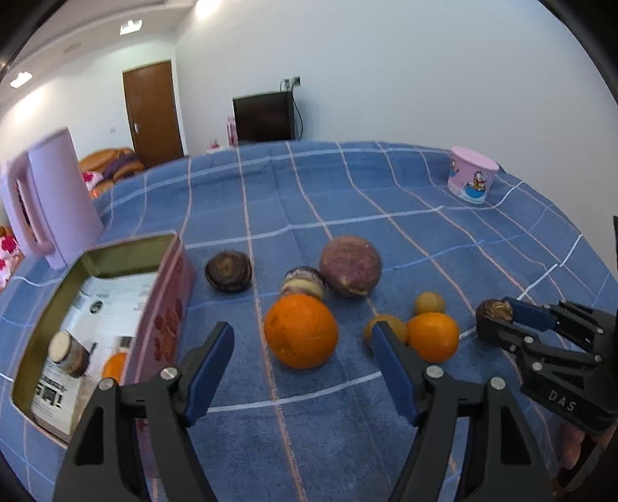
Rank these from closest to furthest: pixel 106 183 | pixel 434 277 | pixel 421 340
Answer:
pixel 421 340
pixel 434 277
pixel 106 183

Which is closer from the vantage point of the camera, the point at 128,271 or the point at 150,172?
the point at 128,271

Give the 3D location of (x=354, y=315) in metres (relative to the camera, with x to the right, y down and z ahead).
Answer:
(0.040, 0.040, 0.178)

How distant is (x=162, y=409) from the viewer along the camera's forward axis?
5.2cm

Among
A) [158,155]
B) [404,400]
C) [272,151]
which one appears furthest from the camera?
[158,155]

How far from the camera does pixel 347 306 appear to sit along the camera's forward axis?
18.5 centimetres

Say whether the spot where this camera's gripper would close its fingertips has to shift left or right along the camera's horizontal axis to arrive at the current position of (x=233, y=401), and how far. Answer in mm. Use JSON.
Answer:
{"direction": "left", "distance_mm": 43}

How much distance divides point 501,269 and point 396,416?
214 mm

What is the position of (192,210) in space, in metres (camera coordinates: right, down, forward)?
(-0.168, -0.082, 0.328)

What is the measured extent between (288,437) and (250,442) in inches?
0.88

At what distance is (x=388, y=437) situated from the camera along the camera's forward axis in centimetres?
10.3

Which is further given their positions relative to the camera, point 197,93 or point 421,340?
point 197,93

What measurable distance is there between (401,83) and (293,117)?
763 millimetres

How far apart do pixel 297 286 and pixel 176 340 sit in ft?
0.337

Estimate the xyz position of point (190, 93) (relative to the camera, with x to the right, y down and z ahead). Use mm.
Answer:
(-1687, -2565, 2567)

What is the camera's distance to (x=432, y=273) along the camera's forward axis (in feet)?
0.680

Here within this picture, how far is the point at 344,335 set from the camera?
163 mm

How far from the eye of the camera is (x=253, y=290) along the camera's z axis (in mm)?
201

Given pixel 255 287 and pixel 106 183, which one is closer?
pixel 255 287

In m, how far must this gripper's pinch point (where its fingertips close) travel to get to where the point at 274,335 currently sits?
0.018

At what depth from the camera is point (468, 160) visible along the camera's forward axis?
0.307m

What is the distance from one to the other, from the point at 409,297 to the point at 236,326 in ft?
0.477

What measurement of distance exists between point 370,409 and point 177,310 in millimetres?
158

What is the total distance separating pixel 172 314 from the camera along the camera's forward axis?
6.22 inches

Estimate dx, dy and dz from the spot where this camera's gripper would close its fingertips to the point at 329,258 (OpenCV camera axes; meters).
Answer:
(0.020, -0.039, 0.045)

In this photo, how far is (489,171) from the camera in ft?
0.976

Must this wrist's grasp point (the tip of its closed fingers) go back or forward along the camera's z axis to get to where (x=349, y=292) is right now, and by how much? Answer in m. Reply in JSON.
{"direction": "forward", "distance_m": 0.042}
